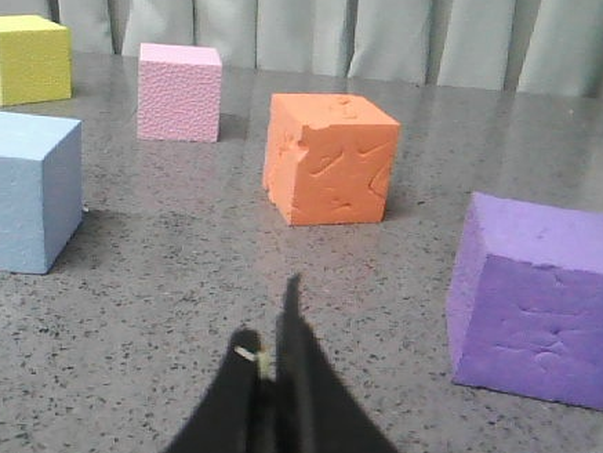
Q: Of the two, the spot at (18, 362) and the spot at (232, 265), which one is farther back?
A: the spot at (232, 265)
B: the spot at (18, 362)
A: A
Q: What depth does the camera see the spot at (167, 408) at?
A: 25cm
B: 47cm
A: A
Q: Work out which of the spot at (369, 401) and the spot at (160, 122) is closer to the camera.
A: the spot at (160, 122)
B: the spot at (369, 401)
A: B
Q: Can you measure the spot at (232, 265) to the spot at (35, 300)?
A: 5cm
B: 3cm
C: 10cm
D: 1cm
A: C
